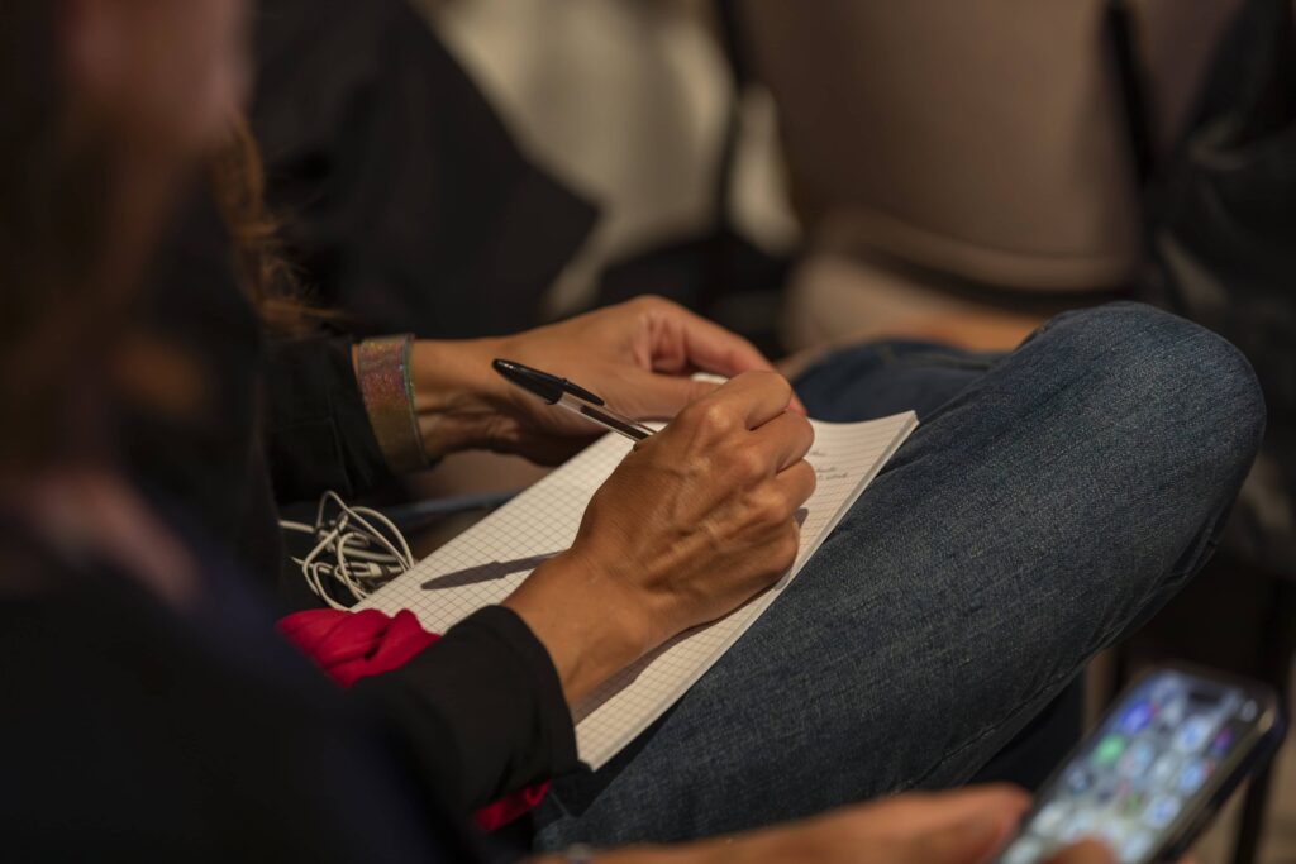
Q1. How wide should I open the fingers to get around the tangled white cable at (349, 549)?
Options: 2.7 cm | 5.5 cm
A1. 5.5 cm

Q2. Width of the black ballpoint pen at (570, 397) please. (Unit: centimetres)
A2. 1.0 cm

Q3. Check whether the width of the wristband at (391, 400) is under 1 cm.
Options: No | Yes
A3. No

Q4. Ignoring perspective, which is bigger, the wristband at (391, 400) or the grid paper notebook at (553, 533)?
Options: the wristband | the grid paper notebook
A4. the grid paper notebook

